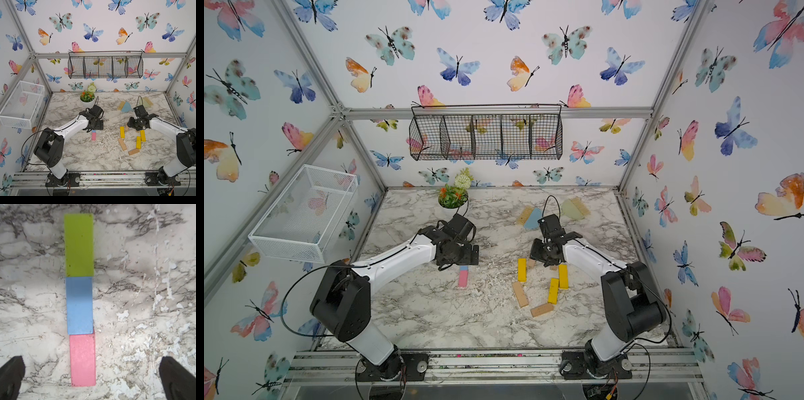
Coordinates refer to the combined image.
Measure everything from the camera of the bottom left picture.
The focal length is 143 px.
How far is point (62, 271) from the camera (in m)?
0.163
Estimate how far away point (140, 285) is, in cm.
17.1
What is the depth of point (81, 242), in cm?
14.6
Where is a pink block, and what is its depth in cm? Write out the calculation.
Location: (82, 374)
Edge pixels: (82, 334), (84, 386)
Size in the image = √((84 − 82)² + (386 − 334)²) = 52 px
True size ≈ 5.6 cm
Depth = focal length × true size ÷ size in the image = 143 × 5.6 ÷ 52 = 15.4 cm
